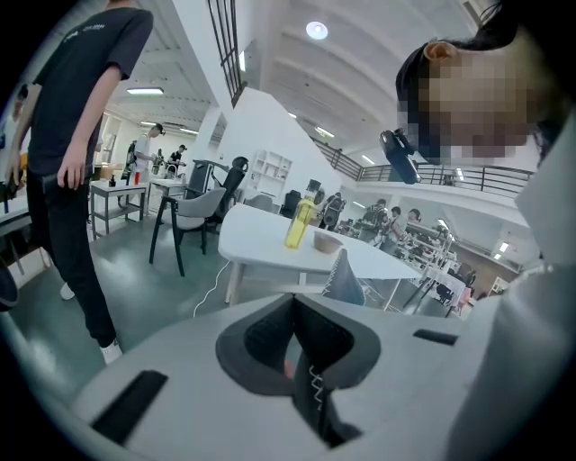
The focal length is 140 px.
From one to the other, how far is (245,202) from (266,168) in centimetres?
161.5

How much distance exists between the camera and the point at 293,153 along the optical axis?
10.651ft

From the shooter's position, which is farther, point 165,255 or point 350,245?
point 165,255

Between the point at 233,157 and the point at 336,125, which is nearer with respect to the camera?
the point at 233,157

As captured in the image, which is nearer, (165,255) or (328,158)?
(165,255)

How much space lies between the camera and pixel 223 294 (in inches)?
36.19

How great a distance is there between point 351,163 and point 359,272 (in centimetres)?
587.0

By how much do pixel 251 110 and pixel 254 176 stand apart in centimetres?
172.2

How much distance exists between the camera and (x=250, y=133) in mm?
2845

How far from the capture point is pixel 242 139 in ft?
9.335

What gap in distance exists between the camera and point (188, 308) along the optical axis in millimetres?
679

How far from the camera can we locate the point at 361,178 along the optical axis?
5.217m

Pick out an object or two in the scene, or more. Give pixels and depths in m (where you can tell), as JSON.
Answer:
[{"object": "person", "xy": [72, 135]}, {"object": "yellow bottle", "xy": [298, 223], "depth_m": 0.366}]

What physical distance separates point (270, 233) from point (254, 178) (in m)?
3.036

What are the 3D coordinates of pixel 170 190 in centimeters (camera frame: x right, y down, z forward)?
(-191.1, -60.0, 174.4)

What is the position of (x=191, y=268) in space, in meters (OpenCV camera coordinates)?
(-0.859, 0.364, 1.019)

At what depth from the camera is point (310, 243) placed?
49.4 centimetres

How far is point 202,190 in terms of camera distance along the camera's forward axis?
2.075 metres
